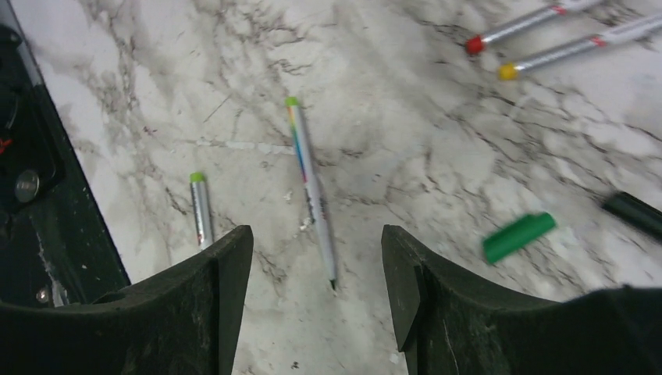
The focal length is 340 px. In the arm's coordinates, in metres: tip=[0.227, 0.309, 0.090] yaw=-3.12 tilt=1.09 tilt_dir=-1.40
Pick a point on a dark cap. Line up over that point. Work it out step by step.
Dark cap: at (632, 212)
Spot straight below the gripper: (355, 239)
Gap right in the picture ≈ 0.151 m
Gap up in the picture ≈ 0.010 m
Picture right, in the arm's axes = (cos(yaw), sin(yaw)) = (cos(-3.12), sin(-3.12)) = (-1.000, -0.022)
Picture up, in the arm's axes = (-sin(yaw), cos(yaw)) = (0.022, -1.000)
Move = gap right × picture right + gap up × picture up = 0.151 × (-1.000, -0.022) + 0.010 × (0.022, -1.000) = (-0.151, -0.013) m
Target = tip + move = (0.227, 0.309) + (-0.151, -0.013) = (0.076, 0.296) m
Distance to move = √((-0.151)² + (-0.013)²) = 0.152 m
Lined up before the move (within 0.02 m)? 0.152 ≥ 0.02, so no
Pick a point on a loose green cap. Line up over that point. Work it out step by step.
Loose green cap: at (518, 236)
Spot straight below the gripper: (355, 239)
Gap right in the picture ≈ 0.095 m
Gap up in the picture ≈ -0.001 m
Picture right, in the arm's axes = (cos(yaw), sin(yaw)) = (cos(-3.12), sin(-3.12)) = (-1.000, -0.022)
Picture up, in the arm's axes = (-sin(yaw), cos(yaw)) = (0.022, -1.000)
Move = gap right × picture right + gap up × picture up = 0.095 × (-1.000, -0.022) + (-0.001) × (0.022, -1.000) = (-0.095, -0.001) m
Target = tip + move = (0.227, 0.309) + (-0.095, -0.001) = (0.132, 0.308) m
Distance to move = √((-0.095)² + (-0.001)²) = 0.095 m
Lined up before the move (within 0.02 m)? 0.095 ≥ 0.02, so no
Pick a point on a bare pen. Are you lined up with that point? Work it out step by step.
Bare pen: at (310, 187)
Spot straight below the gripper: (355, 239)
Gap right in the picture ≈ -0.029 m
Gap up in the picture ≈ 0.036 m
Picture right, in the arm's axes = (cos(yaw), sin(yaw)) = (cos(-3.12), sin(-3.12)) = (-1.000, -0.022)
Picture up, in the arm's axes = (-sin(yaw), cos(yaw)) = (0.022, -1.000)
Move = gap right × picture right + gap up × picture up = -0.029 × (-1.000, -0.022) + 0.036 × (0.022, -1.000) = (0.030, -0.035) m
Target = tip + move = (0.227, 0.309) + (0.030, -0.035) = (0.257, 0.274) m
Distance to move = √(0.030² + (-0.035)²) = 0.046 m
Lined up (within 0.02 m)? 0.046 ≥ 0.02, so no
